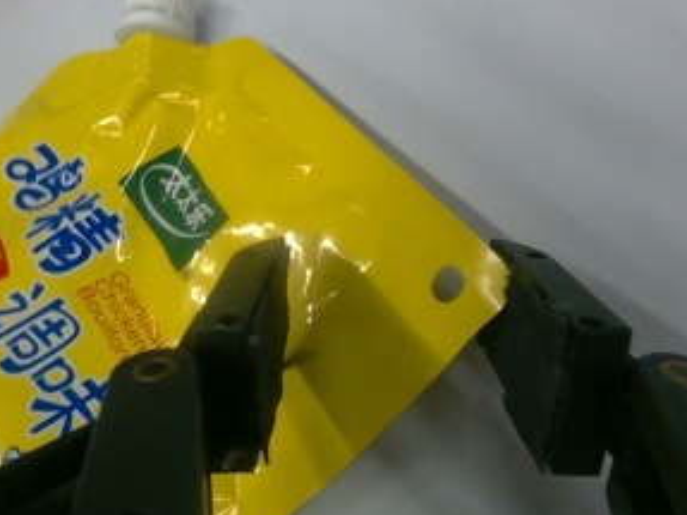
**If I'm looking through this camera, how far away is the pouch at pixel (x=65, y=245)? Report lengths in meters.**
0.132 m

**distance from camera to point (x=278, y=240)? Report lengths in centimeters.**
9.8 cm

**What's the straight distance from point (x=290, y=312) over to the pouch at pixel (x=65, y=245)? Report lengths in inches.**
2.8 in

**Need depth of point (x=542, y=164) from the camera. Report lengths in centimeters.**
12.5 cm

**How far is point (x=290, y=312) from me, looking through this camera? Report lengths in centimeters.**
9.7 cm

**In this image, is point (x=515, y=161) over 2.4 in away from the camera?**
Yes

